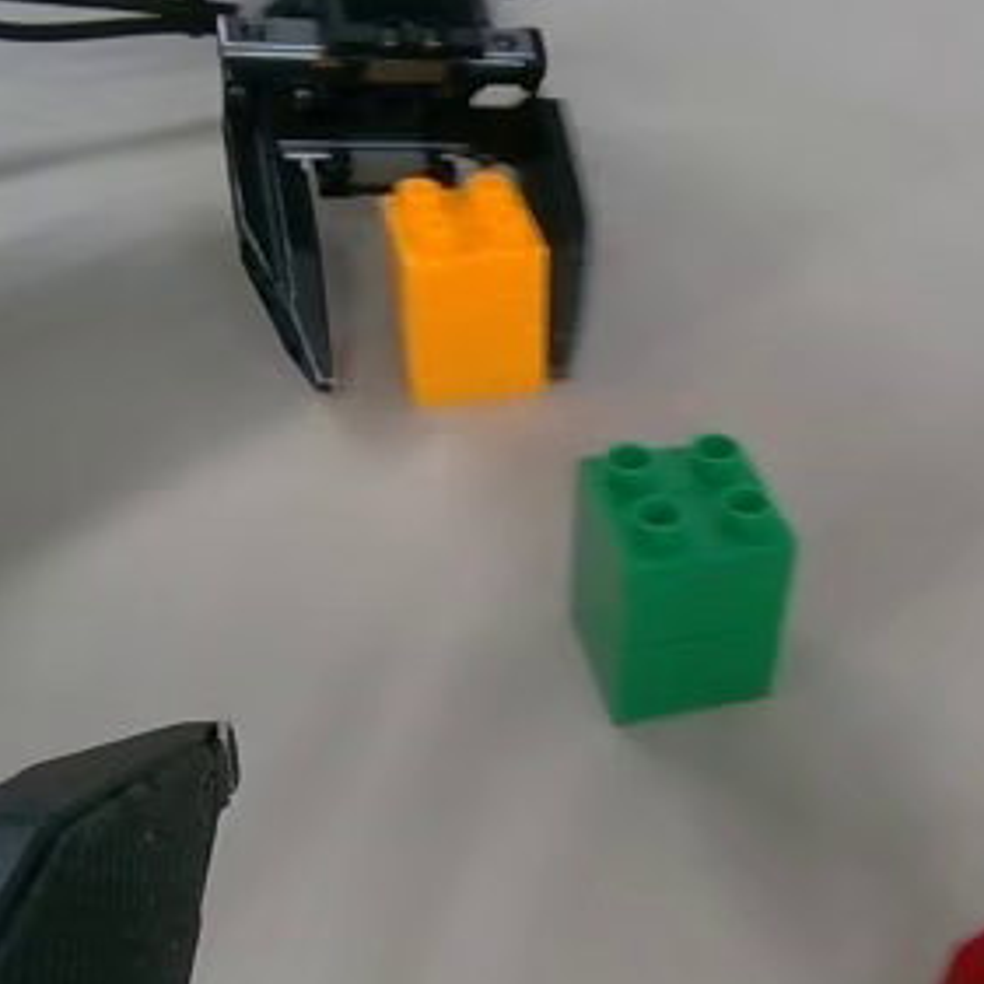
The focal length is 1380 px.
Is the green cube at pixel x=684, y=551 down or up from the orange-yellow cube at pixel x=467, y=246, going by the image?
down

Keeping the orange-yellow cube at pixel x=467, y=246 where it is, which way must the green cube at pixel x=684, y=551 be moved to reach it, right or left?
left

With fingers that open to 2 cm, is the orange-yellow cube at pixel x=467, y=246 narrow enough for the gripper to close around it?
nope

